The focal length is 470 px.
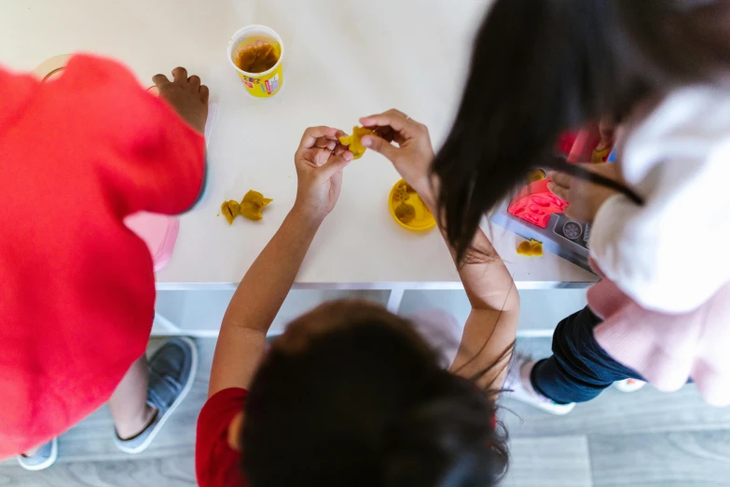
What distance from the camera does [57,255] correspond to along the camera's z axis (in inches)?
18.4

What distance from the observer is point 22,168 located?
43 centimetres

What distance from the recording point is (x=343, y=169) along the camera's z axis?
0.69 m

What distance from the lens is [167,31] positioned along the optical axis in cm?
76

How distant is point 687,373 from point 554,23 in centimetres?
48

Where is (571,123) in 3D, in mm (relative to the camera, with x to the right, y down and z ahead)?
(191, -110, 430)

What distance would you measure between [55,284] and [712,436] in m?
1.32

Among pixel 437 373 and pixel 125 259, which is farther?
pixel 125 259

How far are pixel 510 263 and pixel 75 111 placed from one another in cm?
54

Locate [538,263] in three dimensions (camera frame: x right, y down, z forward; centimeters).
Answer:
(24, 3, 65)

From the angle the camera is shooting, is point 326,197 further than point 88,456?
No

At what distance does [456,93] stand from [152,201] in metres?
0.46

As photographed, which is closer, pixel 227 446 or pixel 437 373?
pixel 437 373

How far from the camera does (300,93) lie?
719 mm

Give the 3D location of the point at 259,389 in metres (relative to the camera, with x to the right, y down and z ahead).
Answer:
(-0.09, 0.12, 0.38)

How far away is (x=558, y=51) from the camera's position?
0.38 m

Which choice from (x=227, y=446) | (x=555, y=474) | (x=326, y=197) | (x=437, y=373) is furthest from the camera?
(x=555, y=474)

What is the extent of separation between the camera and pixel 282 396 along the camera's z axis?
36cm

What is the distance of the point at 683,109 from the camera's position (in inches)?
16.3

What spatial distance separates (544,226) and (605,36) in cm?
30

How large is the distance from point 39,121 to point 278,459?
37cm

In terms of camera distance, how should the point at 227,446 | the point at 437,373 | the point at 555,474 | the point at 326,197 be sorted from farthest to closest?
1. the point at 555,474
2. the point at 326,197
3. the point at 227,446
4. the point at 437,373

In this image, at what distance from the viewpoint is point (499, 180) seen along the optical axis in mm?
464
